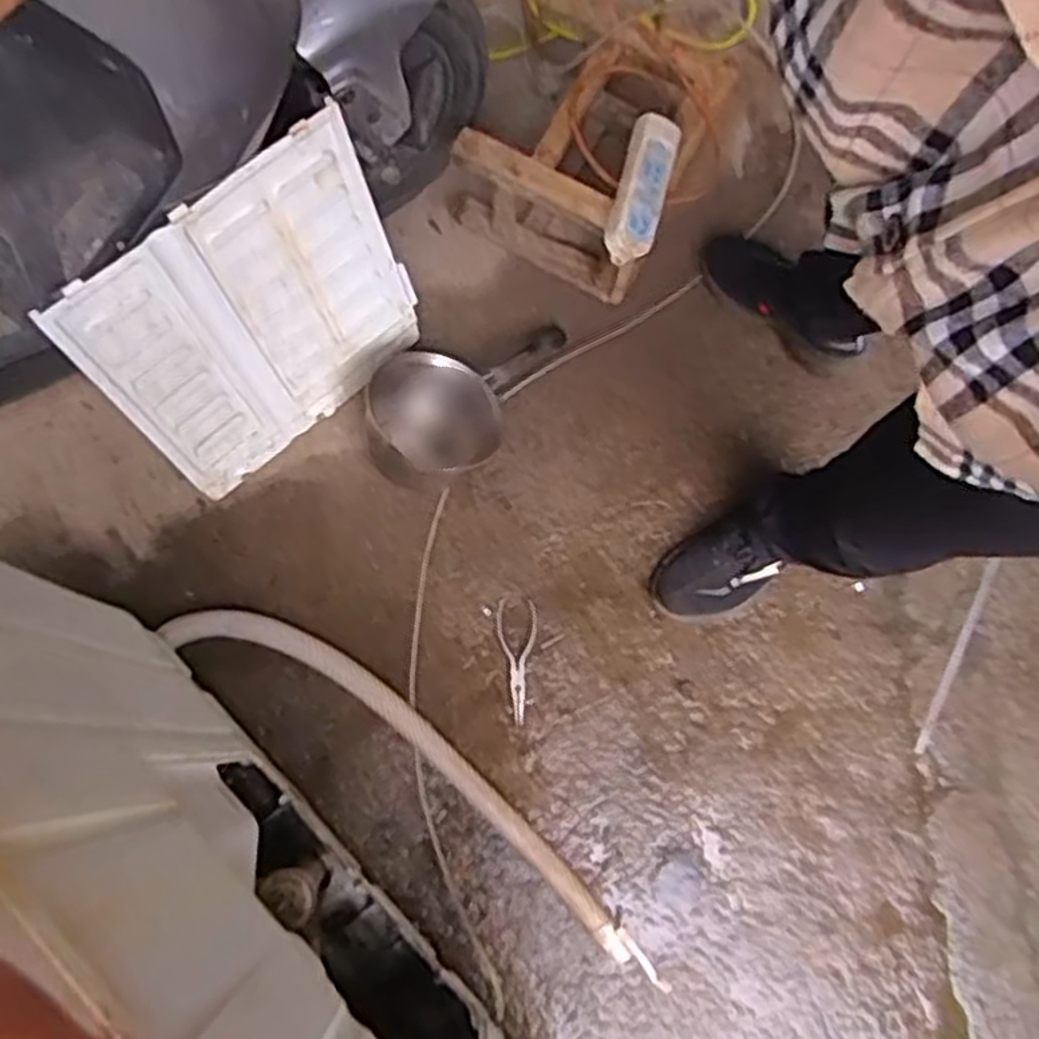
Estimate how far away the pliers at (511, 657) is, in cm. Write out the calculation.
Edges: (526, 601), (518, 727)
Physical span across the line of sight ~ 16.4 cm
Apparent span = sqrt((526 - 518)**2 + (727 - 601)**2) = 126 px
Focal length ~ 950 px
Depth = focal length * physical span / apparent span = 950 * 16.4 / 126 = 123.7 cm
